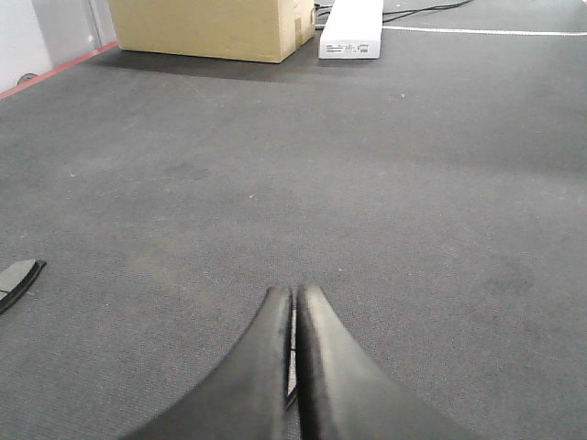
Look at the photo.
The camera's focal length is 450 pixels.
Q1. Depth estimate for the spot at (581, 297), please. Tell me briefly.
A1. The spot at (581, 297) is at a depth of 17.3 inches.

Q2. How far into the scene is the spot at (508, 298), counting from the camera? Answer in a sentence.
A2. The spot at (508, 298) appears at a camera distance of 17.3 inches.

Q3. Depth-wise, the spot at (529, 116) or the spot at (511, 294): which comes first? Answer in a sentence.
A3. Looking at the spot at (529, 116) and the spot at (511, 294), the camera sits closer to the spot at (511, 294).

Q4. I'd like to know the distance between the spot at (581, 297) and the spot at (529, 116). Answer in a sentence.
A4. The straight-line distance between the spot at (581, 297) and the spot at (529, 116) is 16.8 inches.

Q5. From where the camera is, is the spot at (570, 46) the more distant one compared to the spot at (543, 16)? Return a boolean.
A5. False

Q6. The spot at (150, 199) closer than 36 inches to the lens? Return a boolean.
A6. True

